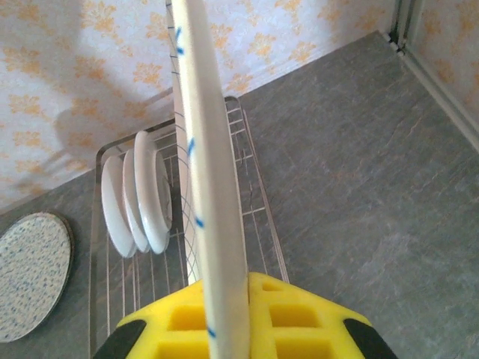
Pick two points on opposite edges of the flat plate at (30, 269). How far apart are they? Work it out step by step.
Physical size ≈ 25.1 cm
Edges: (37, 212), (37, 327)
Size in pixels = 327 - 212 = 115 px
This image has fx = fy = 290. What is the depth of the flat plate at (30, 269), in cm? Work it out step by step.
Distance from the camera = focal length × physical size / size in pixels = 290 × 25.1 / 115 = 63.3 cm
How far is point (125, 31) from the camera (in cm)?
46.0
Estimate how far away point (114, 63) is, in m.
0.501
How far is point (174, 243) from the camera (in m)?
0.569
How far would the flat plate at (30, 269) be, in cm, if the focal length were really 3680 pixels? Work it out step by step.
Distance from the camera = focal length × physical size / size in pixels = 3680 × 25.1 / 115 = 803.2 cm
